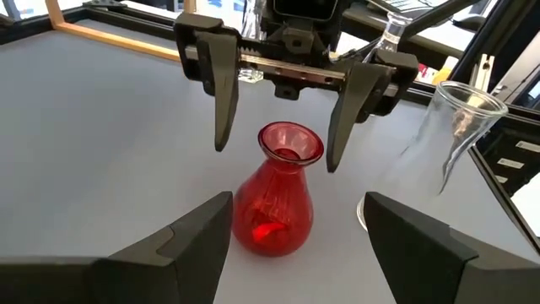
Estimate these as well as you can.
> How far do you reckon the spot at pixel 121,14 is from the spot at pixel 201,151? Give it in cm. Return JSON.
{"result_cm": 43.6}
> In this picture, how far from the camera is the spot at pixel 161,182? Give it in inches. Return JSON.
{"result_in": 10.2}
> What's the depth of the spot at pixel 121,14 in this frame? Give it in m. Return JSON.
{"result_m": 0.549}
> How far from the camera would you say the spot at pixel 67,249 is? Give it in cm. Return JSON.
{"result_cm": 19.7}
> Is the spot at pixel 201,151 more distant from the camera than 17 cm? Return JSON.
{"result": true}
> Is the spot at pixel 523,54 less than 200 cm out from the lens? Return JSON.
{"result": false}
